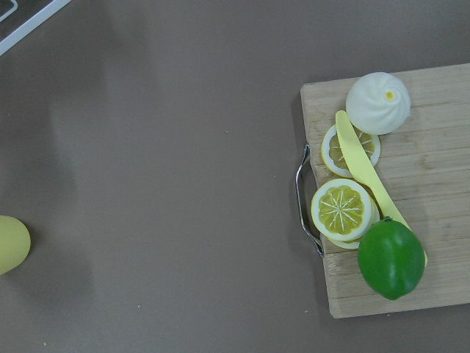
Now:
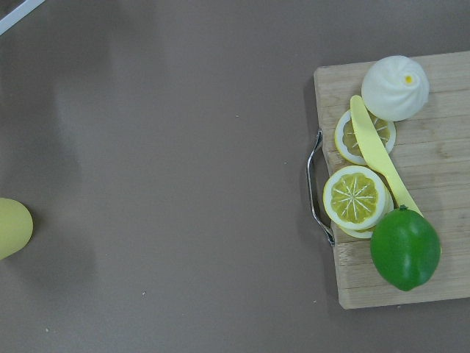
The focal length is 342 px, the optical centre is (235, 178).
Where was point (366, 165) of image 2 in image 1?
[352, 177]
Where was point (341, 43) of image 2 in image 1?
[326, 60]
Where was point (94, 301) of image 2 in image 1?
[90, 314]
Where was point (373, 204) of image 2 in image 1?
[359, 215]
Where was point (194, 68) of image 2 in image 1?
[185, 86]
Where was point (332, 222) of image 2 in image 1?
[320, 233]
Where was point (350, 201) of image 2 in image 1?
[337, 213]
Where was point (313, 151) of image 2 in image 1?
[301, 164]
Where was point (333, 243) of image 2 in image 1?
[322, 253]
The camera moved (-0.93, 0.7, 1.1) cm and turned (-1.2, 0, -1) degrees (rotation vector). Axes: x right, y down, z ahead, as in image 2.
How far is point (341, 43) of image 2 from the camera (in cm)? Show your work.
In image 1: (326, 60)
Lens distortion: small
Without the rotation = (326, 60) rotated by (1.2, 0, 1) degrees = (329, 54)
Parallax in x = 329 − 341 = -12 px
Pixels from centre = 329 − 235 = 94 px
Depth = (focal length × move right − pixels from centre × move ahead) / parallax = (342 × (-0.93) − 94 × 1.1) / (-12) = (-318.06 − 103.4) / (-12) = -421.46 / (-12) = 35.1 cm
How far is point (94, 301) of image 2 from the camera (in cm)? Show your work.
In image 1: (90, 314)
Lens distortion: small
Without the rotation = (90, 314) rotated by (1.2, 0, 1) degrees = (89, 303)
Parallax in x = 89 − 94 = -5 px, too small to triangulate
Depth by eye ≈ 35.2 cm
